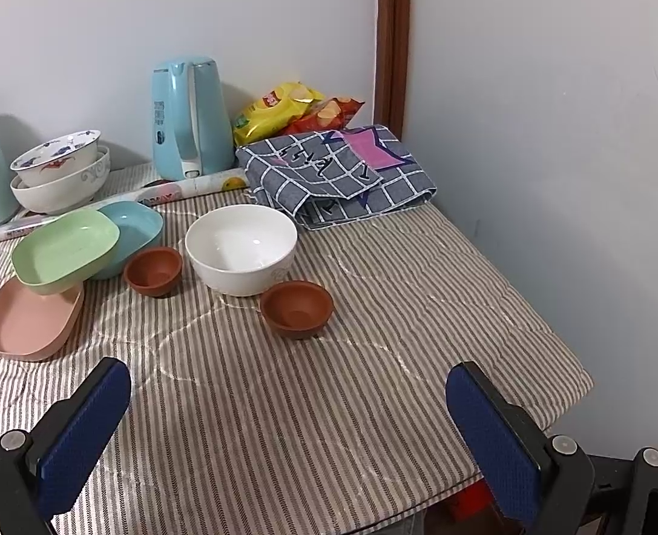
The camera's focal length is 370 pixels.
How do the point at (367, 343) and the point at (439, 91) compare, which is closer to the camera?
Options: the point at (439, 91) | the point at (367, 343)
-> the point at (367, 343)
Depth of the point at (570, 418) from the viewer?
Options: 30.3cm | 45.8cm
-> 45.8cm
Checking: how far is the point at (439, 91) from the point at (388, 520)?
Options: 128.6cm | 68.9cm
-> 68.9cm
